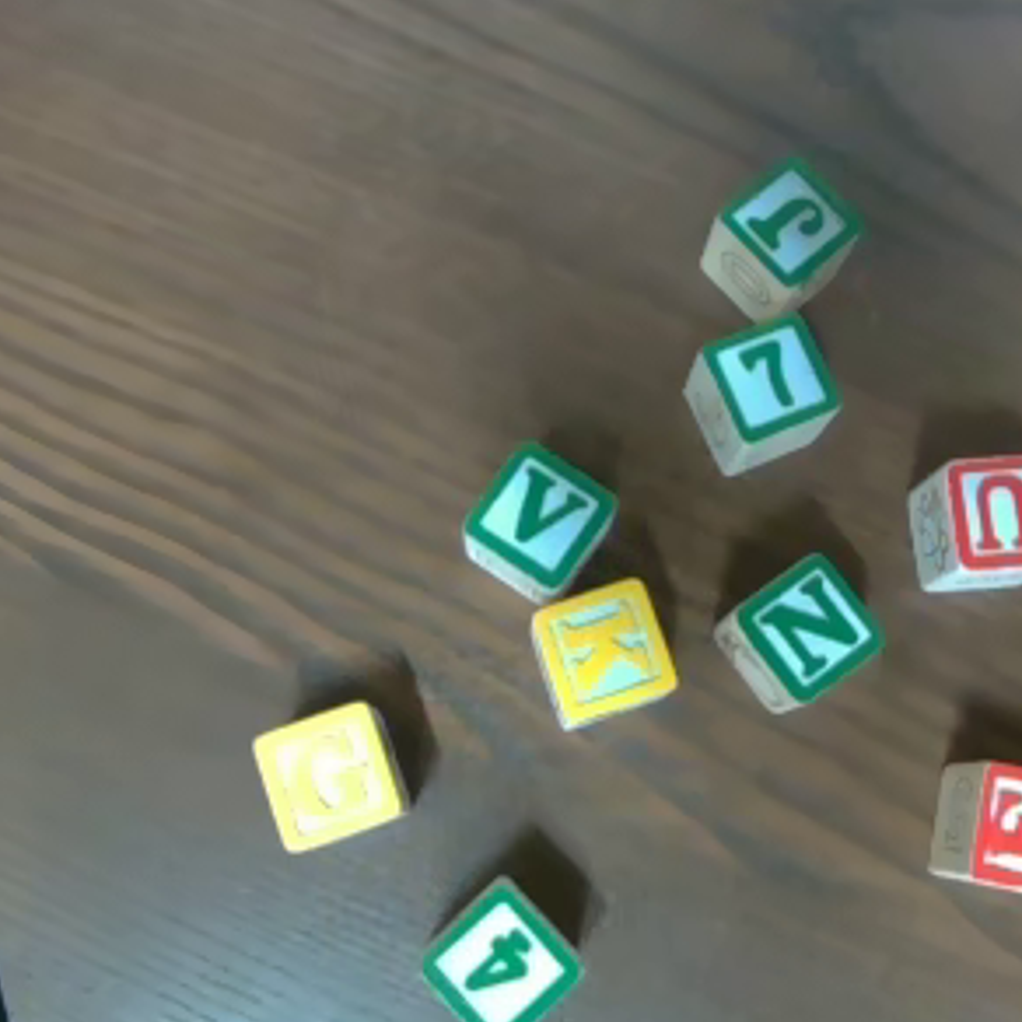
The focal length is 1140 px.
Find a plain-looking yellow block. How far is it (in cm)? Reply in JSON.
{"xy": [320, 757], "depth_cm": 28.2}
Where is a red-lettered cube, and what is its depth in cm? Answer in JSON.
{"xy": [1013, 831], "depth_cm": 28.3}
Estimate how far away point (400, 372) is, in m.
0.331
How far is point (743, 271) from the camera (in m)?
0.318
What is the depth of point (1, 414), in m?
0.326
